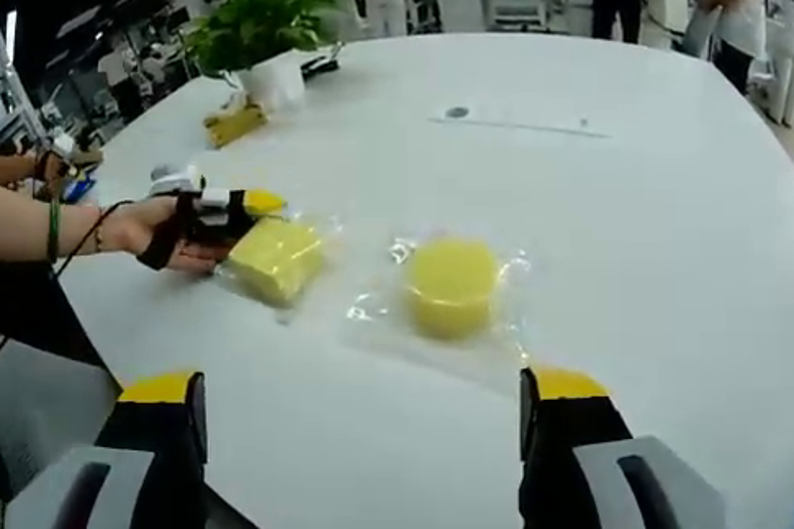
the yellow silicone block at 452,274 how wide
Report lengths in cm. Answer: Somewhere near 7 cm.
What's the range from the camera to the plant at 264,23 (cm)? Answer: Close to 64 cm.
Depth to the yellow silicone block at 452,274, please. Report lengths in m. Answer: I'd say 0.27 m.
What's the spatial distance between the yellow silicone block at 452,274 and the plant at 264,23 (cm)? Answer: I get 66 cm.
